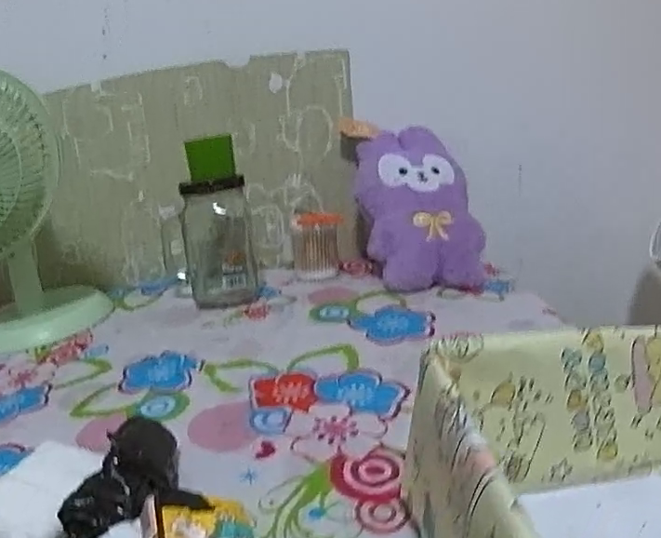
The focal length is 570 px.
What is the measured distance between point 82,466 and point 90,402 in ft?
0.44

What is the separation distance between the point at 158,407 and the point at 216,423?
0.06 meters

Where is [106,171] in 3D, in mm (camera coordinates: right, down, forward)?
(-282, -137, 703)

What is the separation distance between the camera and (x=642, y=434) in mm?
273

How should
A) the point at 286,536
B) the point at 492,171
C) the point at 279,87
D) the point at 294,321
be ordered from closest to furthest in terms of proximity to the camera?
the point at 286,536 → the point at 294,321 → the point at 279,87 → the point at 492,171

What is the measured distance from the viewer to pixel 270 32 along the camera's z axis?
687mm

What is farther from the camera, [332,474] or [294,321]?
[294,321]

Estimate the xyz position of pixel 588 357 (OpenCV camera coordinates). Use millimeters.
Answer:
(130, 36, 265)

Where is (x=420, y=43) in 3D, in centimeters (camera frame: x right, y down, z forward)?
(12.6, -30.1, 71.2)

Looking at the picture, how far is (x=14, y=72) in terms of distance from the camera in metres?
0.65

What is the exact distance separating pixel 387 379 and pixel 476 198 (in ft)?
1.36

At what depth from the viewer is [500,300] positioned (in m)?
0.60

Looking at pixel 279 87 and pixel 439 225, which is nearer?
pixel 439 225

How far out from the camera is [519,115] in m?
0.75

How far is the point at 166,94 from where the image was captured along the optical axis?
2.263 feet

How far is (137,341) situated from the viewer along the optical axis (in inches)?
21.63

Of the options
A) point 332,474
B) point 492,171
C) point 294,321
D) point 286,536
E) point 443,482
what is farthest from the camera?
point 492,171

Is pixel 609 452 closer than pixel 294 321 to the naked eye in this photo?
Yes

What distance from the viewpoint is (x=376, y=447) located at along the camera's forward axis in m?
0.35

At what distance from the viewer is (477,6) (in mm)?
706

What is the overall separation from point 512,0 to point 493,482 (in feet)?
2.42

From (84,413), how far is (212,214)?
0.859 ft

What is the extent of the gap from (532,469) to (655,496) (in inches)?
3.20
